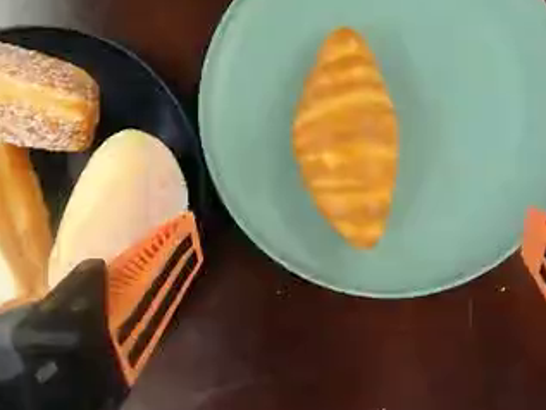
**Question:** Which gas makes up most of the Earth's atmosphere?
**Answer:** Nitrogen

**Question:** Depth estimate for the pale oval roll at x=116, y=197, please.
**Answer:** 10.5 inches or so.

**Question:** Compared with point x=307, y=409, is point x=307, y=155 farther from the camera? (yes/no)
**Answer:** no

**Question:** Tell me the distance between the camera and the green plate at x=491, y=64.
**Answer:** It's 10.0 inches away.

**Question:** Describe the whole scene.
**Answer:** Two plates sit on a dark brown table, a green one holding a golden ridged pastry and a dark one holding several bread-like items. Orange slotted gripper fingers reach in from the edges, with one next to a pale oval piece on the dark plate.

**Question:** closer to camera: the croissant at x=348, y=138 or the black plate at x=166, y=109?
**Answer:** The croissant is closer to the camera.

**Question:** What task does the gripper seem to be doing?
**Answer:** Moving bread between plates

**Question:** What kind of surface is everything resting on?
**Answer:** Everything rests on a dark brown, slightly shiny tabletop.

